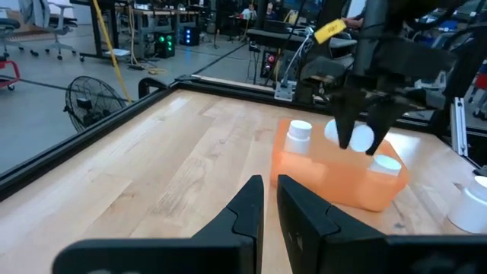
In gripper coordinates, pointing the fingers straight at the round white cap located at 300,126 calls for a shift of 68 mm to the right and 50 mm down.
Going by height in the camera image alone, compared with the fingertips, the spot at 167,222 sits lower.
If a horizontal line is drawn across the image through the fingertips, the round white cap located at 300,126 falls above it.
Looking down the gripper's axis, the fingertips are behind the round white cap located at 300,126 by 247 mm.
